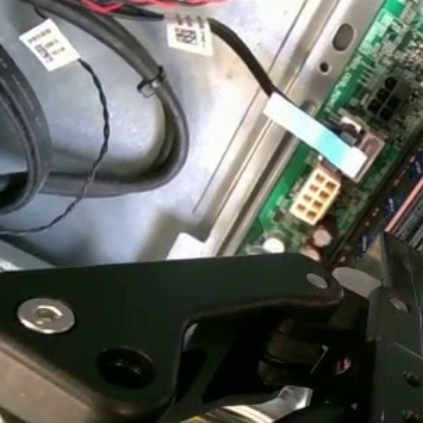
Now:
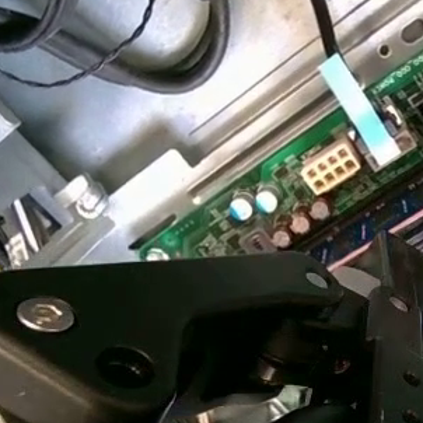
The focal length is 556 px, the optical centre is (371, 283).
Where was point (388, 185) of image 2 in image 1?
[377, 189]
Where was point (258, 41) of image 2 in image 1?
[214, 107]
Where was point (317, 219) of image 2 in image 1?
[323, 246]
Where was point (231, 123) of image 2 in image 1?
[223, 188]
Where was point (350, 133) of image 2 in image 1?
[319, 157]
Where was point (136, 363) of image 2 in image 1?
on the gripper
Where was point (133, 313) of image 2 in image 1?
on the gripper
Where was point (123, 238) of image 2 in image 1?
hidden
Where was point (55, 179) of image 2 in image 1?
hidden
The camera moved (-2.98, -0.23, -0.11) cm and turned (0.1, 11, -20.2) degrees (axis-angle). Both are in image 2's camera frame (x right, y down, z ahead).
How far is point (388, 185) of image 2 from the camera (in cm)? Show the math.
In image 1: (377, 189)
Lens distortion: small
Without the rotation = (377, 189) rotated by (-0.1, -11, 20.2) degrees = (304, 178)
Disparity in x = 304 - 388 = -84 px
Pixels from centre = 304 - 371 = -67 px
Depth = (focal length · move right - pixels from centre · move ahead) / disparity = (556 · (-2.98) - (-67) · (-0.11)) / (-84) = (-1656.88 - 7.37) / (-84) = -1664.25 / (-84) = 19.8 cm
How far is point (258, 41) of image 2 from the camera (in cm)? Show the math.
In image 1: (214, 107)
Lens distortion: small
Without the rotation = (214, 107) rotated by (-0.1, -11, 20.2) degrees = (171, 31)
Disparity in x = 171 - 258 = -87 px
Pixels from centre = 171 - 371 = -200 px
Depth = (focal length · move right - pixels from centre · move ahead) / disparity = (556 · (-2.98) - (-200) · (-0.11)) / (-87) = (-1656.88 - 22) / (-87) = -1678.88 / (-87) = 19.3 cm
